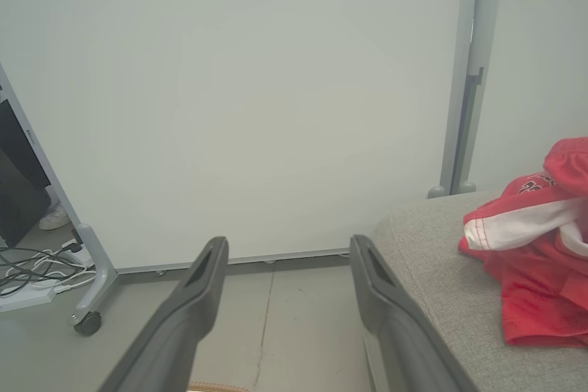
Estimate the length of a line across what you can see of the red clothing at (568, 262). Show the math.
Real size ≈ 16.9 cm
Edge pixels: (568, 139), (568, 345)
Apparent size = 345 − 139 = 206 px
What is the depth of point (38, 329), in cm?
84.4
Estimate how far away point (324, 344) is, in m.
0.69
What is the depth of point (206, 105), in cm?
66.6
